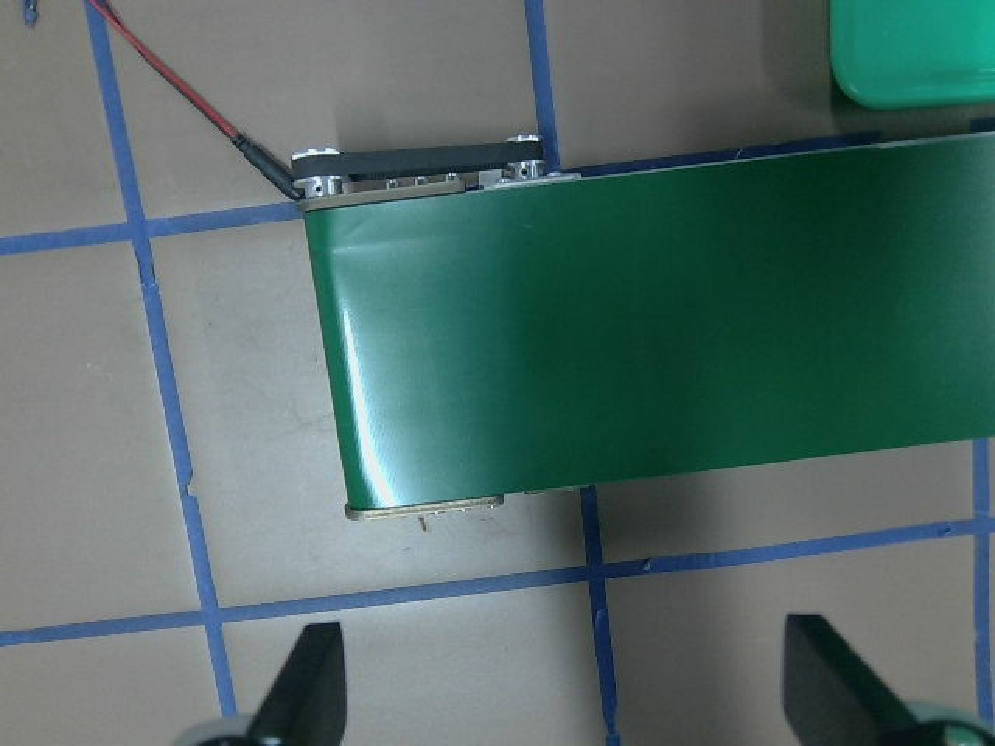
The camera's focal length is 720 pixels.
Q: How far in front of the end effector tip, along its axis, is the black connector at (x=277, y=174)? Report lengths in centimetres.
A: Approx. 25.9 centimetres
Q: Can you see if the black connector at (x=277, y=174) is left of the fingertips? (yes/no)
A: Yes
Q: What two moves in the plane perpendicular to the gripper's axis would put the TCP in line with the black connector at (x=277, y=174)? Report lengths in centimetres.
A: 14.0 centimetres left and 14.1 centimetres up
